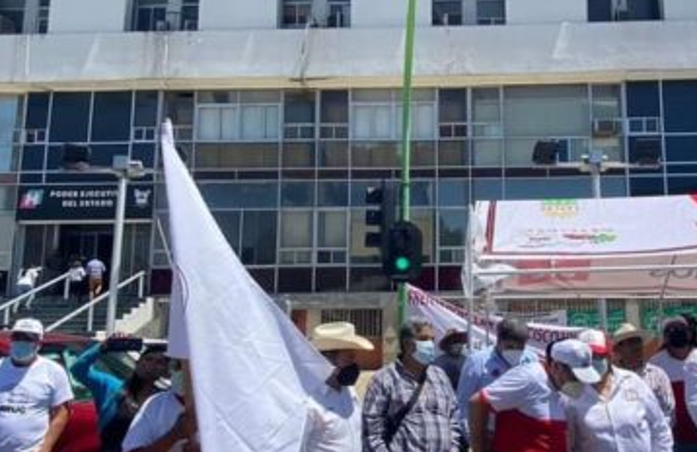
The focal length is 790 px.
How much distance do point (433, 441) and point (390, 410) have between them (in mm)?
326

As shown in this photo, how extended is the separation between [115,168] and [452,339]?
15.5 meters

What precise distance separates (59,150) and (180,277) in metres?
27.3

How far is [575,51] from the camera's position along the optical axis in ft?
84.7

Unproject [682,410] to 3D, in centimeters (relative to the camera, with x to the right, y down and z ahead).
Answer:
(276, 152, 618)

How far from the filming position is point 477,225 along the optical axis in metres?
8.48

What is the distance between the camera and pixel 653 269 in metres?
9.35

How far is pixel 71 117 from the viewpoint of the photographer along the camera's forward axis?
2906cm

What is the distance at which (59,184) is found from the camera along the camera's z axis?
2857 cm

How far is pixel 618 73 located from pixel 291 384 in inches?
958

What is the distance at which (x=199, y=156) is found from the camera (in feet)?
92.2

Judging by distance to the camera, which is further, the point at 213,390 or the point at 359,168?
the point at 359,168

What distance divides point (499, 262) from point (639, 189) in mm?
18594

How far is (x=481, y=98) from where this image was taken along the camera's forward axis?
26.9 meters

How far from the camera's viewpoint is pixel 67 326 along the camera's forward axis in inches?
958

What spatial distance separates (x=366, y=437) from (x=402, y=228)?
6108mm

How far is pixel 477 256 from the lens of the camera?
8.10 m

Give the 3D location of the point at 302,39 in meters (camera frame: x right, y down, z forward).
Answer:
(-1.46, -6.34, 27.57)

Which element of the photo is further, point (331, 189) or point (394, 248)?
point (331, 189)

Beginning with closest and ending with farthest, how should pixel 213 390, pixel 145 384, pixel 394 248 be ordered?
1. pixel 213 390
2. pixel 145 384
3. pixel 394 248

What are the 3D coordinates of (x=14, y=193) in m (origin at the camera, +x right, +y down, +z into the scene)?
(-11.25, -1.07, 28.82)

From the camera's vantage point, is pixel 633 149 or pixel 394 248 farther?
pixel 633 149

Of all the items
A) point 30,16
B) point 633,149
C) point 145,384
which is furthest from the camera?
point 30,16
